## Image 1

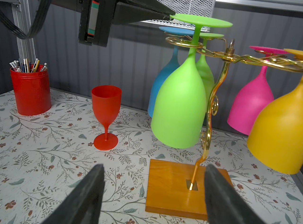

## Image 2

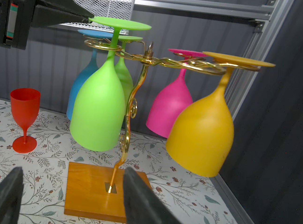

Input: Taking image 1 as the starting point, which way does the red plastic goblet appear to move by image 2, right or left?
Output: left
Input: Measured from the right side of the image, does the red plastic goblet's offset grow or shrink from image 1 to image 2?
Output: grow
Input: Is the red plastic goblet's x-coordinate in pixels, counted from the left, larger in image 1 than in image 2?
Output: yes
